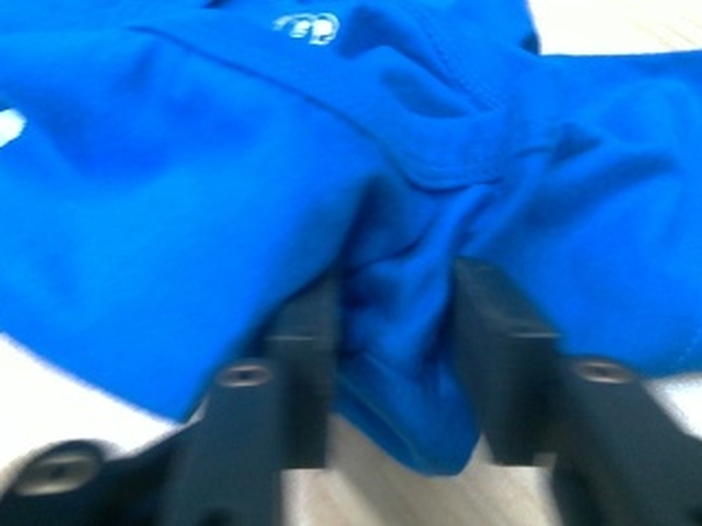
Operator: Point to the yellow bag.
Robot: No yellow bag in view
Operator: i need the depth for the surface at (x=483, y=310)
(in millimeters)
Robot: 75
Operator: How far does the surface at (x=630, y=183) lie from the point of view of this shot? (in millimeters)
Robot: 103
